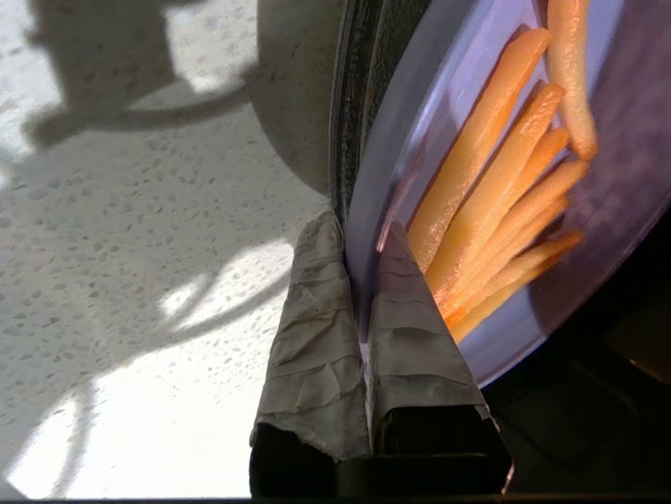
<question>What's the straight distance from the countertop near column 70, row 280 over to pixel column 195, row 90 (inches)? Tell me briefly.</question>
<answer>3.0 in</answer>
<question>Say the depth of pixel column 174, row 394. Answer in inches. Tell me briefly.</question>
<answer>Approximately 8.3 in.</answer>
<question>How far is the fries near column 502, row 183 to pixel column 318, row 151 (inches)? Tell me briefly.</question>
<answer>Straight line: 2.9 in.</answer>
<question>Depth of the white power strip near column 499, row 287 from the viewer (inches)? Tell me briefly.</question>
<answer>I can't spot any white power strip.</answer>
